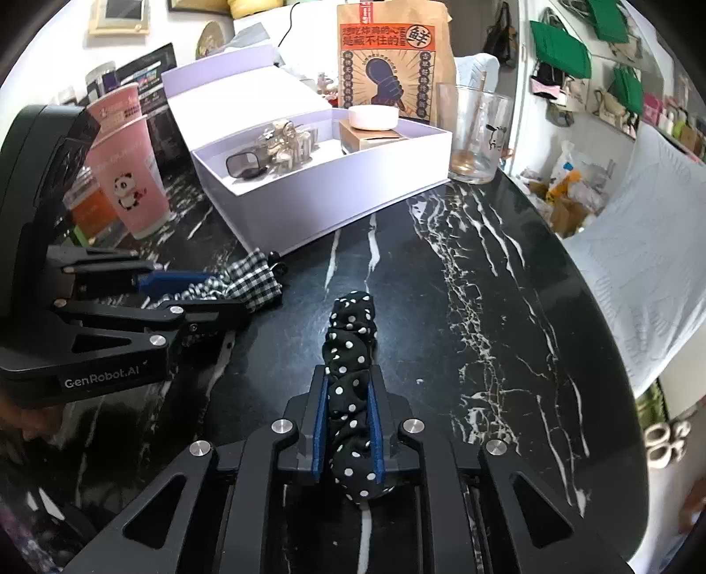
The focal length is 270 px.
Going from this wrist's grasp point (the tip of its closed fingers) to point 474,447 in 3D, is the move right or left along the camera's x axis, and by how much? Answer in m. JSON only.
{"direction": "right", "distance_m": 0.038}

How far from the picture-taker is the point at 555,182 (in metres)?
1.37

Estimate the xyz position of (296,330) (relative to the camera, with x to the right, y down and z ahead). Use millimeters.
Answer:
(-29, 17, 153)

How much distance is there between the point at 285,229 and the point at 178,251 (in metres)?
0.12

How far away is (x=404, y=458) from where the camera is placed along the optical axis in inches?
2.67

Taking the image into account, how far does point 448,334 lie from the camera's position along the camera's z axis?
14.3cm

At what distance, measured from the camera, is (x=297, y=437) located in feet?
0.25

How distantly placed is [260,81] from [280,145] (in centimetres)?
22.8

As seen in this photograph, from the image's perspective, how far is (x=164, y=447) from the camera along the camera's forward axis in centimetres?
10.6

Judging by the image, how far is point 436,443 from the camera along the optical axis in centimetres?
6.8

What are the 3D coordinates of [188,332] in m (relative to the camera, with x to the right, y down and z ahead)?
(-0.080, 0.015, 0.120)

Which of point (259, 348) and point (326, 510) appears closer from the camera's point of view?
point (326, 510)

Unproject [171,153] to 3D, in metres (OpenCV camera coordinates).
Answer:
(-0.334, -0.281, 0.381)

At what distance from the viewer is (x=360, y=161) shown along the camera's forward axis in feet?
0.61

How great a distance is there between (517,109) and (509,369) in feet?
6.77

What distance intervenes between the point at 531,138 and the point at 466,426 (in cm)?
216.4

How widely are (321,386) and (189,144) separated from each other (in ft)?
1.16

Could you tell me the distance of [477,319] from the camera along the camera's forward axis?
0.484 ft

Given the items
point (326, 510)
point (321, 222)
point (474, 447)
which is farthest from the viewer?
point (321, 222)

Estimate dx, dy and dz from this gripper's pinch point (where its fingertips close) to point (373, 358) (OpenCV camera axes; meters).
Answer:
(0.012, -0.007, 0.009)

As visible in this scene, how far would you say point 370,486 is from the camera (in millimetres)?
82

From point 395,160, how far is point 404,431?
0.20m

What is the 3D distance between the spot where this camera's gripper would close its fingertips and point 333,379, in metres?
0.02

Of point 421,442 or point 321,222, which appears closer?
point 421,442

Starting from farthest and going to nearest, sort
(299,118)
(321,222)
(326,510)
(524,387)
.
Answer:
1. (299,118)
2. (321,222)
3. (524,387)
4. (326,510)

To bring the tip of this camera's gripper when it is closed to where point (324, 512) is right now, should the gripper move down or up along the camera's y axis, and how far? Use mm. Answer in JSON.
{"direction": "down", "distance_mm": 53}

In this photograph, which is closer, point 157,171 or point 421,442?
point 421,442
